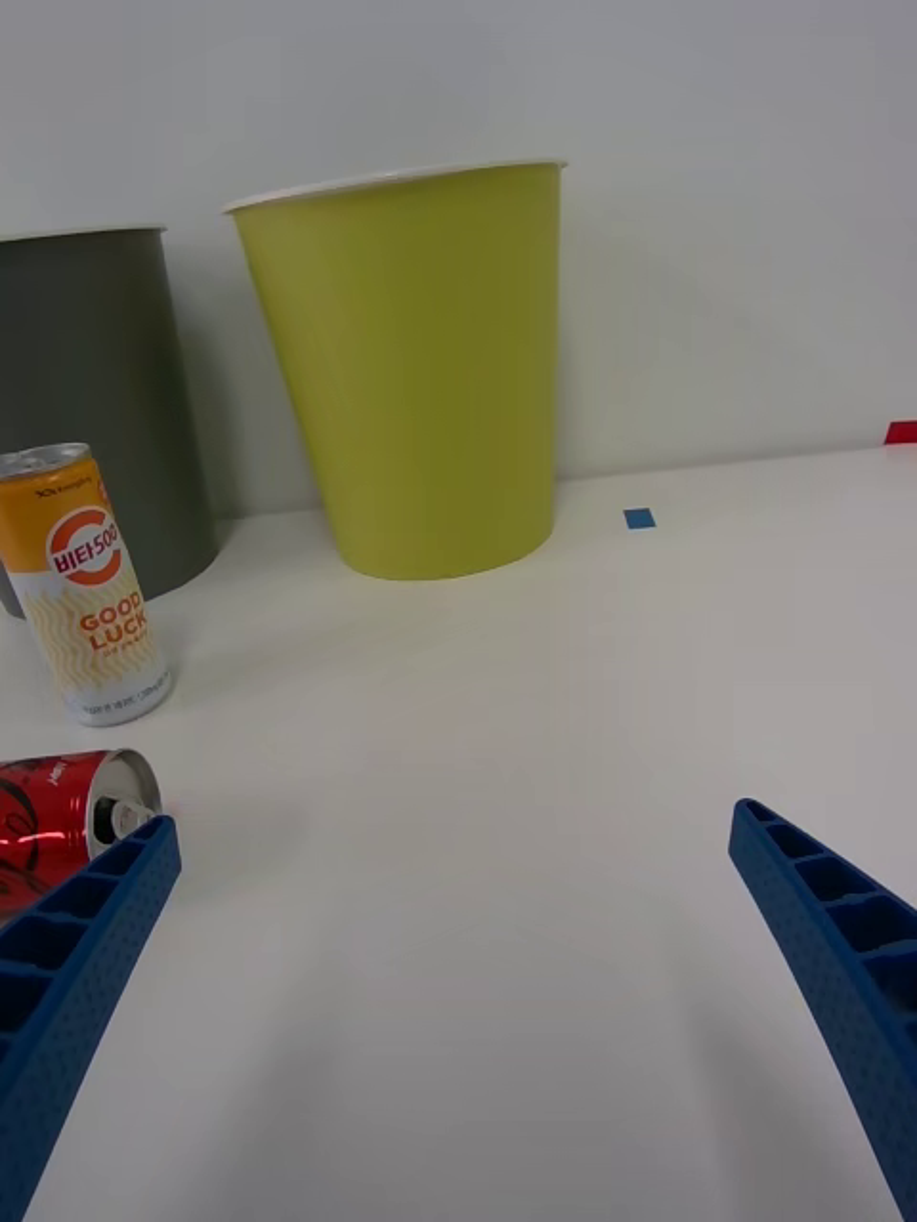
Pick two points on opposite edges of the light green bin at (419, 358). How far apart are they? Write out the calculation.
Physical size ≈ 22.9 cm
Opposite edges: (393, 174), (447, 576)
Apparent size = √((447 - 393)² + (576 - 174)²) = 406 px
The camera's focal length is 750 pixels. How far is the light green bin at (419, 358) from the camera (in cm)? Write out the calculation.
Depth = focal length × physical size / apparent size = 750 × 22.9 / 406 = 42.3 cm
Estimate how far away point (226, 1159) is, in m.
0.19
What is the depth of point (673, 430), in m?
0.62
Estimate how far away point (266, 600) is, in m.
0.50
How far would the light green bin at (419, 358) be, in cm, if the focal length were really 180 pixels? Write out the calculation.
Depth = focal length × physical size / apparent size = 180 × 22.9 / 406 = 10.2 cm
